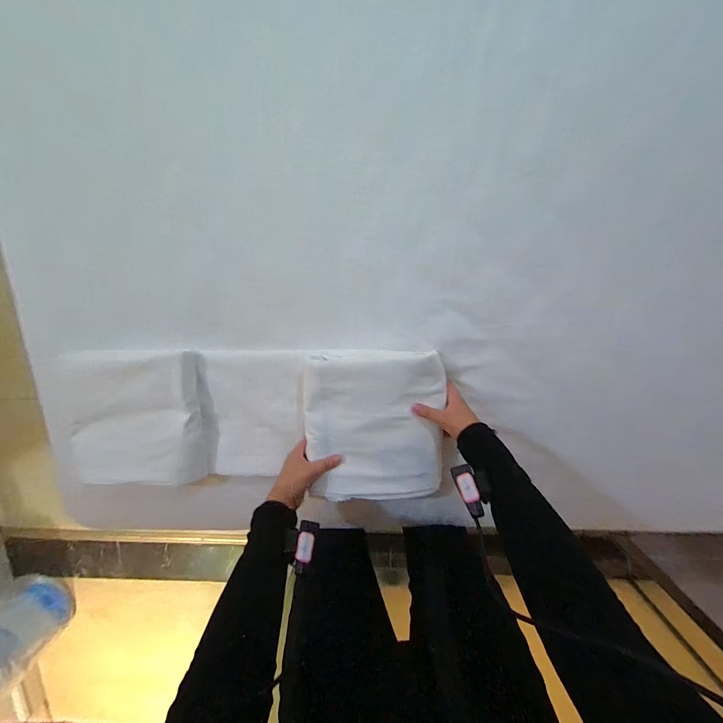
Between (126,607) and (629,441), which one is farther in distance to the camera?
(126,607)

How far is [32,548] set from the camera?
1.329 metres

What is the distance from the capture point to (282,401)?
59.7 cm

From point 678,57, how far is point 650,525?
688 millimetres

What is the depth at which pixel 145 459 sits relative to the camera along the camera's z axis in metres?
0.595

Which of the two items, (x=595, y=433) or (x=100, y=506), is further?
(x=100, y=506)

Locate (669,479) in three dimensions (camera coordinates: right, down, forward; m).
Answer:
(0.429, 0.164, 0.442)

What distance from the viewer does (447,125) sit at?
51.1cm

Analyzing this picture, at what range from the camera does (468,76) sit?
49.6 centimetres

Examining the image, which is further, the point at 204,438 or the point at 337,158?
the point at 204,438

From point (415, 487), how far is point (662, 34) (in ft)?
2.571

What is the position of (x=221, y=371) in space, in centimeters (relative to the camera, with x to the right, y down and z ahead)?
(-25.9, 1.8, 58.6)

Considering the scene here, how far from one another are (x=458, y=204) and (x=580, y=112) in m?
0.223

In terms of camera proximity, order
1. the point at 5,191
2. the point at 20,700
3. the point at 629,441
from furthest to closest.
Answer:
the point at 20,700, the point at 5,191, the point at 629,441

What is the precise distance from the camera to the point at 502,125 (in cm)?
51.0

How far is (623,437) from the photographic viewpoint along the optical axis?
508 millimetres

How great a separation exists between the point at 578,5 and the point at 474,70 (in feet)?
0.556

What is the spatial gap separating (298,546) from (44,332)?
61.1cm

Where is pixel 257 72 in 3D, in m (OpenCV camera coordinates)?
(-0.169, -0.469, 0.517)

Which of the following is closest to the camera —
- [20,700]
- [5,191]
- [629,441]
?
[629,441]

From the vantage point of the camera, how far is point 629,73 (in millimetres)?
482

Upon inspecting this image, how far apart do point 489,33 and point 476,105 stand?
0.322 ft

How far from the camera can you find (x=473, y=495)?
0.443 m
